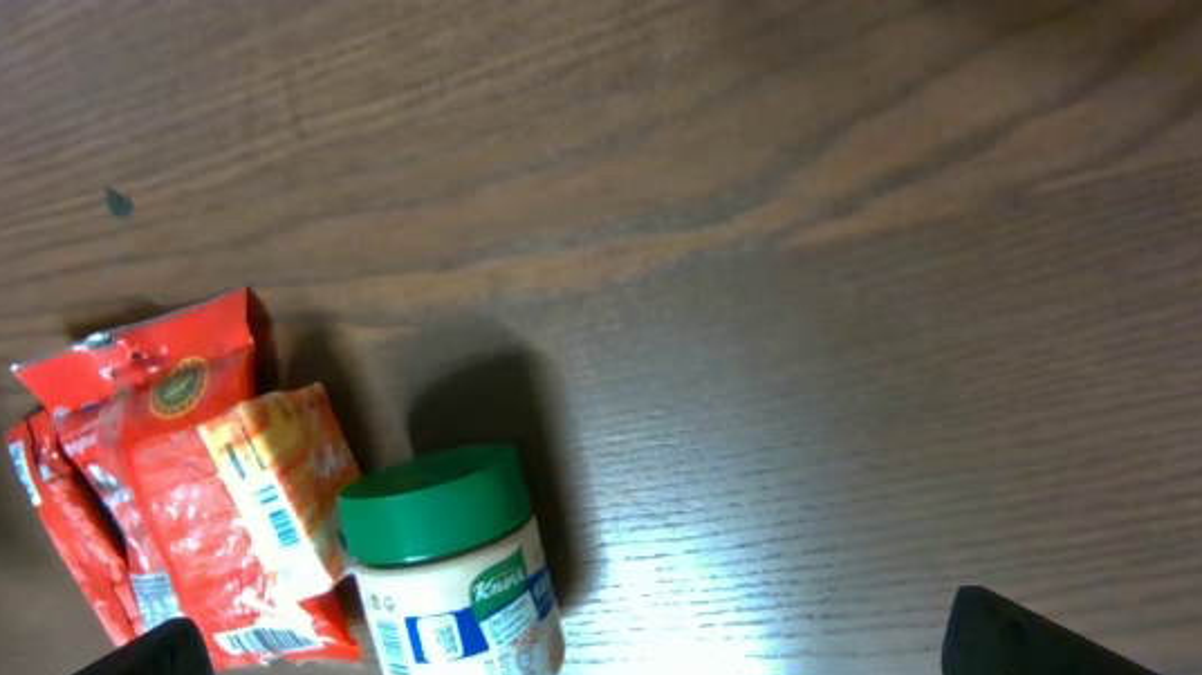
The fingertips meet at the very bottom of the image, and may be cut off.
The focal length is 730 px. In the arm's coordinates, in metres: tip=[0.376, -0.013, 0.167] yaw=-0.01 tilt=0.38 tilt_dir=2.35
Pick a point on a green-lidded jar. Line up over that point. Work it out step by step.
Green-lidded jar: pixel (438, 514)
Going straight down, the gripper lands at: (694, 419)
Gap right in the picture ~ -0.074 m
Gap up in the picture ~ -0.024 m
Picture right, in the arm's axes = (cos(yaw), sin(yaw)) = (cos(-0.01), sin(-0.01)) = (1.000, -0.010)
Picture up, in the arm's axes = (-sin(yaw), cos(yaw)) = (0.010, 1.000)
Move = gap right * picture right + gap up * picture up = -0.074 * (1.000, -0.010) + (-0.024) * (0.010, 1.000) = (-0.074, -0.023) m
Goal = tip + move = (0.376, -0.013) + (-0.074, -0.023) = (0.302, -0.036) m
Length of the move = sqrt((-0.074)**2 + (-0.023)**2) = 0.077 m
Lined up already (within 0.02 m)? 0.077 >= 0.02, so no
